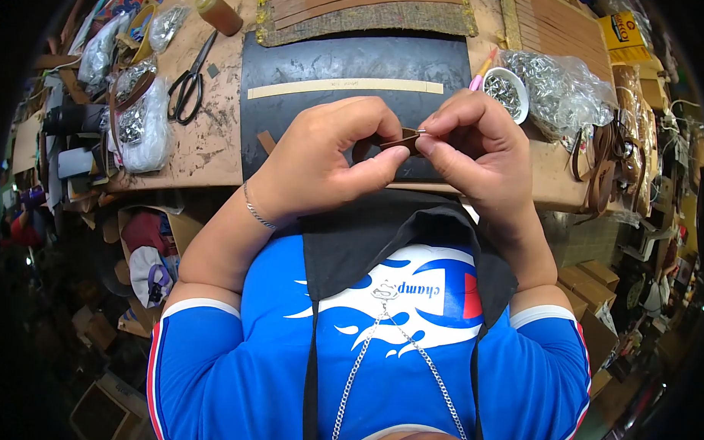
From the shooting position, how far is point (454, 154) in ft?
0.483

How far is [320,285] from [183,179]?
40.7 cm

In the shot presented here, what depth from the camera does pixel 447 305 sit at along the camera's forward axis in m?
0.176

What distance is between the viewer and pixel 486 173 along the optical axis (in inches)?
5.63

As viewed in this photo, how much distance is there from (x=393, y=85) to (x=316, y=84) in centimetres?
12.1

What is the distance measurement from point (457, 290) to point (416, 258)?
4.7 cm

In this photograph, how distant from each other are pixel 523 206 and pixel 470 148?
0.214 ft

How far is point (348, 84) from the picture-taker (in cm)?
32.5

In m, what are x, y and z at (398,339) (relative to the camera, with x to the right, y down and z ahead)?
(0.036, 0.095, 0.166)

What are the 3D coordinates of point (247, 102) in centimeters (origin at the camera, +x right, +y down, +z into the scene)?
(-17.9, -19.7, 33.2)

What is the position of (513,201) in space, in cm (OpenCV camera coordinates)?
(12.0, -1.4, 14.4)

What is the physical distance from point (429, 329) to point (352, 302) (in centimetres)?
6.6

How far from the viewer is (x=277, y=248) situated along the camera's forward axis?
0.215 m

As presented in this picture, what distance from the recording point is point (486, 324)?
155 millimetres

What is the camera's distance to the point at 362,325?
0.170m

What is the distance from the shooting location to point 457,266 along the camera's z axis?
193 mm

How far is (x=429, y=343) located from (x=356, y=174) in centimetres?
14.1

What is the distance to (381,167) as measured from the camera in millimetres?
157
